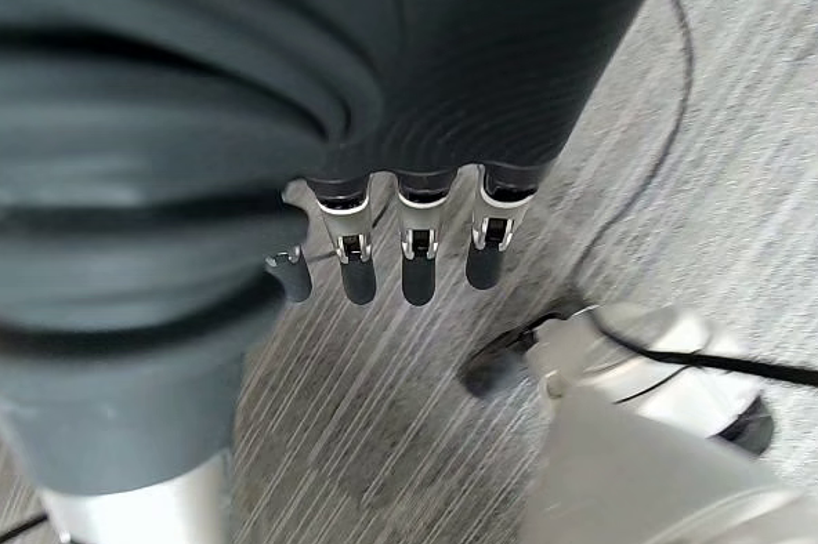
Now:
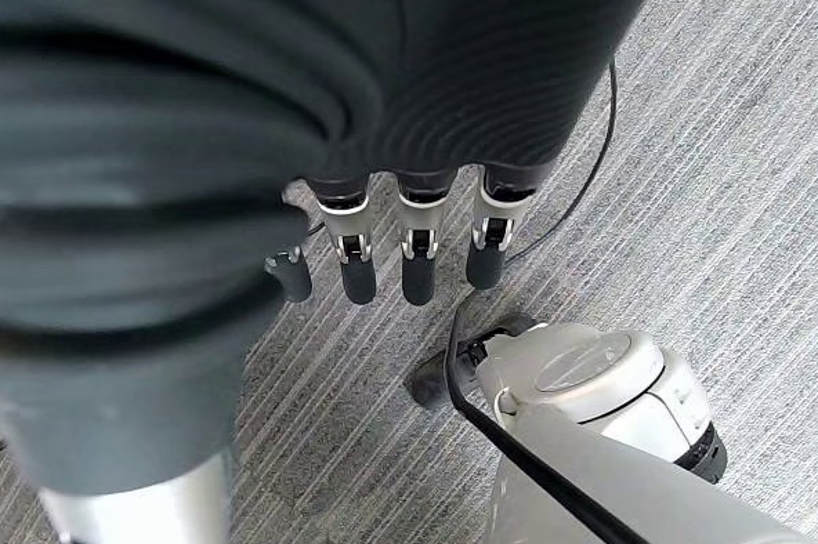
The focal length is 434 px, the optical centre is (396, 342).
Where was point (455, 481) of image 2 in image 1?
[514, 468]
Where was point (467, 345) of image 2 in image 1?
[518, 334]
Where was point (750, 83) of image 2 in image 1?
[804, 32]
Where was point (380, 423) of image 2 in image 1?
[436, 416]
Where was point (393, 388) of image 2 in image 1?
[446, 381]
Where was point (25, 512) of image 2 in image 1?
hidden
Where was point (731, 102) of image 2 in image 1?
[784, 55]
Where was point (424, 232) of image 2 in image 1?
on the gripper
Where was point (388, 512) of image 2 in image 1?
[451, 502]
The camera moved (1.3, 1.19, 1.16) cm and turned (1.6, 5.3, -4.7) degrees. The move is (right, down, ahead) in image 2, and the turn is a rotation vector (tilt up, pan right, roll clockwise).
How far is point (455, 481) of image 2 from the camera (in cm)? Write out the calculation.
Same point in image 1: (514, 468)
Lens distortion: small
Without the rotation = (514, 468) rotated by (-1.6, -5.3, 4.7) degrees = (462, 486)
Parallax in x = 462 - 455 = 7 px, too small to triangulate
Estimated depth ≈ 62.0 cm
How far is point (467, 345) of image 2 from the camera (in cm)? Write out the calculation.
Same point in image 1: (518, 334)
Lens distortion: small
Without the rotation = (518, 334) rotated by (-1.6, -5.3, 4.7) degrees = (475, 354)
Parallax in y = 354 - 345 = 9 px, too small to triangulate
Estimated depth ≈ 55.7 cm
